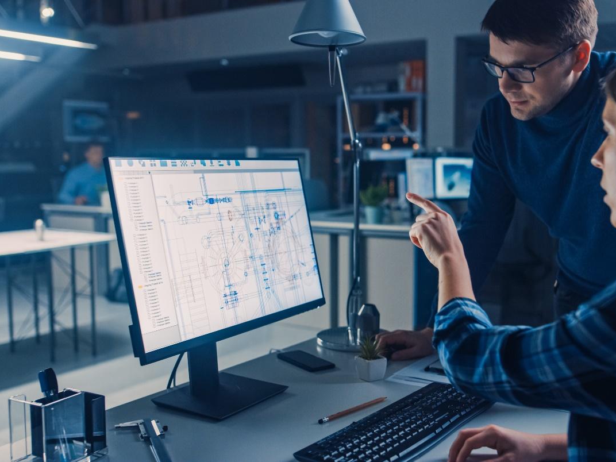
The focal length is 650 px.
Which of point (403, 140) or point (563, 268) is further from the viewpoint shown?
point (403, 140)

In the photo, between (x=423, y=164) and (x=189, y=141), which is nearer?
(x=423, y=164)

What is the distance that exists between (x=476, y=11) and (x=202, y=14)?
11.7 ft

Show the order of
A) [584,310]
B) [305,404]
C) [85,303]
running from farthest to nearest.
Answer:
[85,303] > [305,404] > [584,310]

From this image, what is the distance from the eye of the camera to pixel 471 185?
1622 millimetres

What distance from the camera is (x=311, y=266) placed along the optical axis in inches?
56.6

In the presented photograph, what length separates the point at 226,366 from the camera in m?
3.70

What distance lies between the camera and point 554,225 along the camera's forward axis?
1512 millimetres

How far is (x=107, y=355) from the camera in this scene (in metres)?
4.04

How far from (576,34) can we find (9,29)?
571cm

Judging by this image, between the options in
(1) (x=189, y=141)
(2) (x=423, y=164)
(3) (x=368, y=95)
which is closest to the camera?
(2) (x=423, y=164)

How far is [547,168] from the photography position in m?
1.47

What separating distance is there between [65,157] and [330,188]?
4.01m

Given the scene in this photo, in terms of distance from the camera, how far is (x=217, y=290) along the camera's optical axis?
3.80ft

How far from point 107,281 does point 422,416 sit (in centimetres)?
509

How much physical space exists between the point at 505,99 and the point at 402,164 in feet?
9.61

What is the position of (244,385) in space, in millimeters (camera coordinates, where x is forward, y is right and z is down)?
(1281, -124, 303)

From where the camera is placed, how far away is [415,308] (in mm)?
3757

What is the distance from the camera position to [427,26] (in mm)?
6128

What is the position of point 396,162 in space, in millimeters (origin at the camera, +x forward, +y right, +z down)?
(4460, 612, -476)

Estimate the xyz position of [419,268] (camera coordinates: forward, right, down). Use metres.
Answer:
(3.74, 0.65, 0.22)

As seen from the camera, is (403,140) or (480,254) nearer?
(480,254)

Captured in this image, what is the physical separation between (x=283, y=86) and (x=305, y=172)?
3.73 metres
